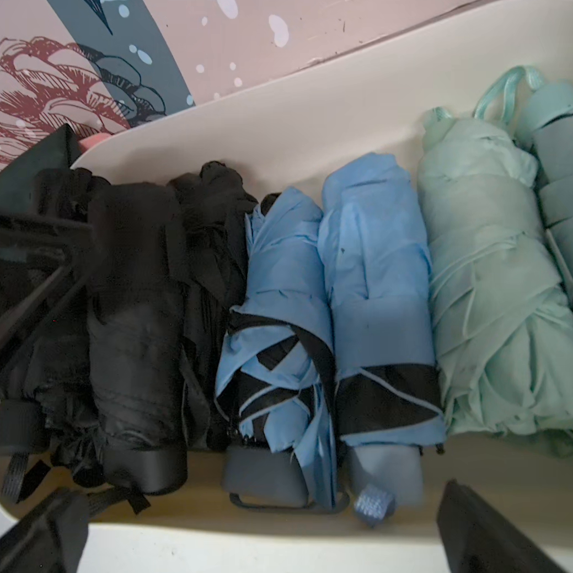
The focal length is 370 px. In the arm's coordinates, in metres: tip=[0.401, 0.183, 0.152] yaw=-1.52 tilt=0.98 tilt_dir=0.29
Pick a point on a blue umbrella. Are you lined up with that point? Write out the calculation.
Blue umbrella: at (372, 230)
Going straight down, the gripper lands at: (330, 501)
Gap right in the image: about 0.038 m
Gap up in the image: about 0.114 m
Image right, in the arm's axes = (cos(yaw), sin(yaw)) = (cos(-1.52), sin(-1.52)) = (0.051, -0.999)
Image up, in the arm's axes = (-sin(yaw), cos(yaw)) = (0.999, 0.051)
Move = gap right * image right + gap up * image up = 0.038 * (0.051, -0.999) + 0.114 * (0.999, 0.051) = (0.116, -0.032) m
Target = tip + move = (0.401, 0.183) + (0.116, -0.032) = (0.517, 0.151) m
Distance to move = sqrt(0.116^2 + (-0.032)^2) = 0.120 m
Lined up (within 0.02 m)? 0.120 >= 0.02, so no
